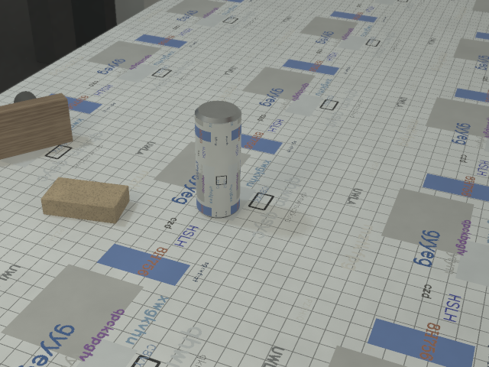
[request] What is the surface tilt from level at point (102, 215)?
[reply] around 90°
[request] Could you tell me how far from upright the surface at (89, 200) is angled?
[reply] around 88°
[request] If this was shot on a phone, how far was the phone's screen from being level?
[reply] around 58°
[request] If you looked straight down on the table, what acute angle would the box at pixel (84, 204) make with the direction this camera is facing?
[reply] around 80°
